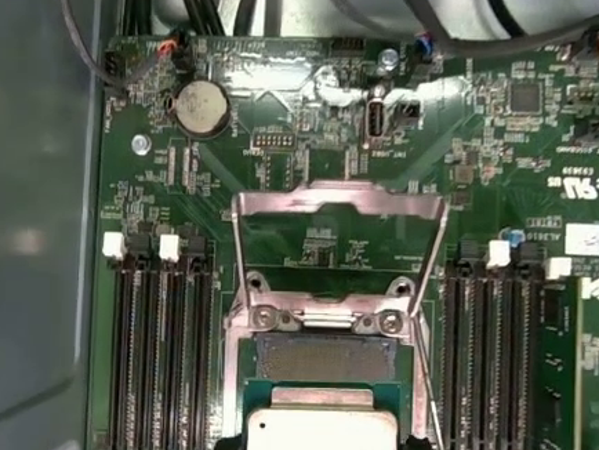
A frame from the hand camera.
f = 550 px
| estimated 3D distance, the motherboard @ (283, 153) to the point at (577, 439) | 138 mm |
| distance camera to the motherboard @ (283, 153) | 211 mm |
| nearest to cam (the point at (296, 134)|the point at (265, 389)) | the point at (265, 389) |
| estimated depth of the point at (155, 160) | 211 mm |
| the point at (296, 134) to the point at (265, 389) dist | 101 mm |
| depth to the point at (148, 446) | 200 mm |
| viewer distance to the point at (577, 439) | 170 mm |
